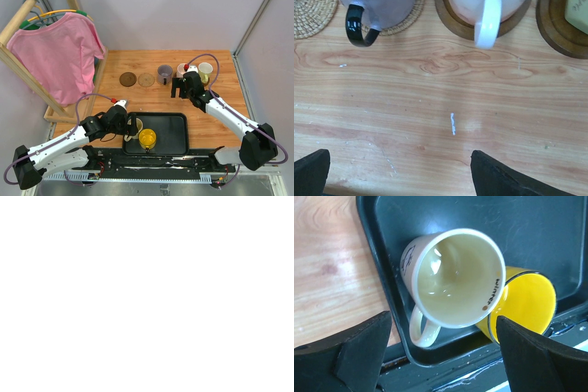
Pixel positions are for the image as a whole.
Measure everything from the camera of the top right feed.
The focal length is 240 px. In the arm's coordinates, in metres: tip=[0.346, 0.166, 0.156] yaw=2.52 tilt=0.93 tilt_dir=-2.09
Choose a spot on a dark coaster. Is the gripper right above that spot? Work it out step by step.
Dark coaster: at (552, 22)
Spot straight below the gripper: (419, 148)
Error right in the picture ≈ 0.150 m
Error up in the picture ≈ 0.142 m
Picture right, in the arm's axes = (cos(yaw), sin(yaw)) = (cos(2.52), sin(2.52)) = (-0.813, 0.582)
Picture up, in the arm's axes = (-sin(yaw), cos(yaw)) = (-0.582, -0.813)
Move = error right × picture right + error up × picture up = 0.150 × (-0.813, 0.582) + 0.142 × (-0.582, -0.813) = (-0.205, -0.028) m
Goal = tip + move = (0.346, 0.166) + (-0.205, -0.028) = (0.141, 0.138) m
Length of the move = √((-0.205)² + (-0.028)²) = 0.207 m
Lined up (within 0.02 m)? 0.207 ≥ 0.02, so no
